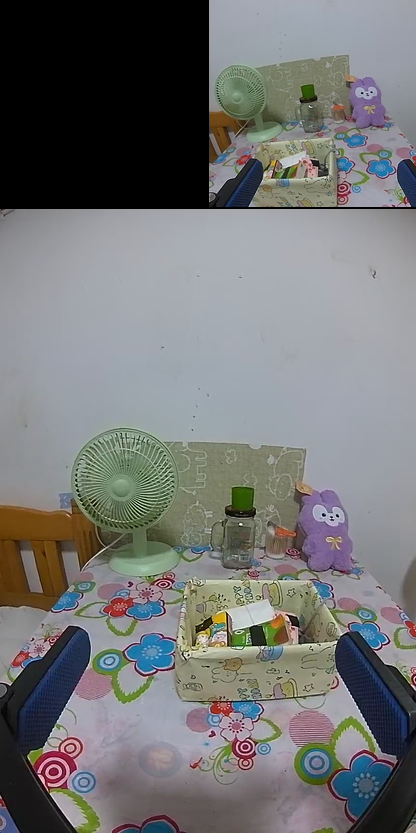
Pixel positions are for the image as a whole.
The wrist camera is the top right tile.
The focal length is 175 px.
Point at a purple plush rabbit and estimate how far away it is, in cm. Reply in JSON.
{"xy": [368, 102], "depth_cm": 67.4}
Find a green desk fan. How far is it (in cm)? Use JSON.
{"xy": [242, 97], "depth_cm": 55.9}
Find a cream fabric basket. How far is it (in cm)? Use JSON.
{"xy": [297, 197], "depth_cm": 32.0}
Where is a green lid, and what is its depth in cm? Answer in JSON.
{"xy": [308, 91], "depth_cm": 65.6}
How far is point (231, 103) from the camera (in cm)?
56.5
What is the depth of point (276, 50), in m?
0.723
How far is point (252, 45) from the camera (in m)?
0.709
